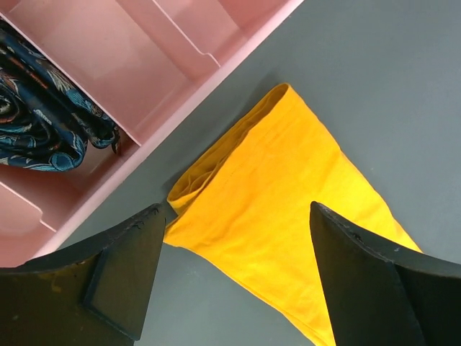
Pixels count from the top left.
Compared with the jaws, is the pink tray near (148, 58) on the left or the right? left
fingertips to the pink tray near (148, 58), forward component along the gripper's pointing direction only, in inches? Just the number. 4.5
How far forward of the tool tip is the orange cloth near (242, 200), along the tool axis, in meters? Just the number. 0.052
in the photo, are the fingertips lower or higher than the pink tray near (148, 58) lower
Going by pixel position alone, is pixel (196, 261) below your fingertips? yes
